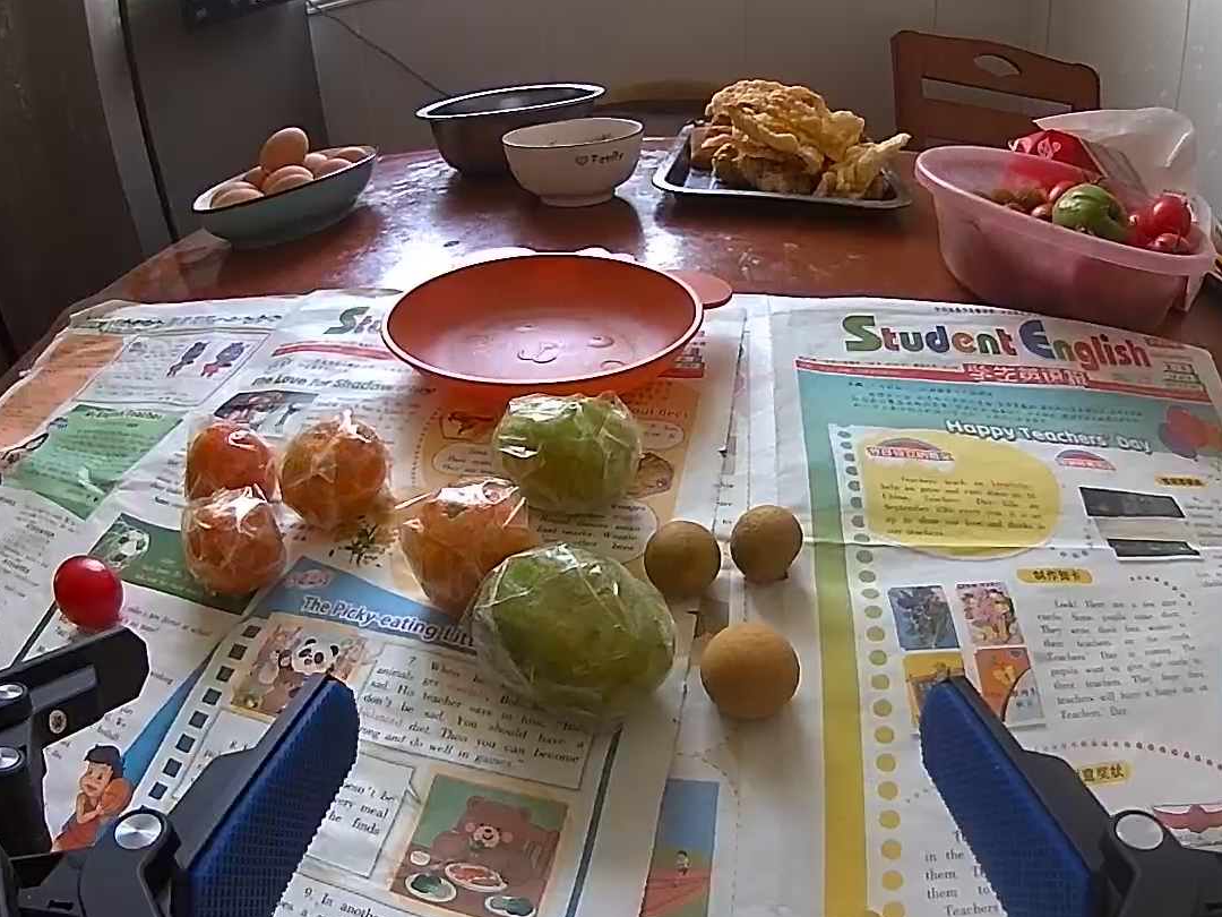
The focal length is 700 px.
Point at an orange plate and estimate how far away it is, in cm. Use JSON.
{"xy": [511, 325], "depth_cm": 35.5}
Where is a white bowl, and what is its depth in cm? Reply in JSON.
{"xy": [575, 161], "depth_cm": 48.0}
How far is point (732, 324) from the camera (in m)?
0.354
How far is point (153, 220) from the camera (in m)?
0.772
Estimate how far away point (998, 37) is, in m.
1.068
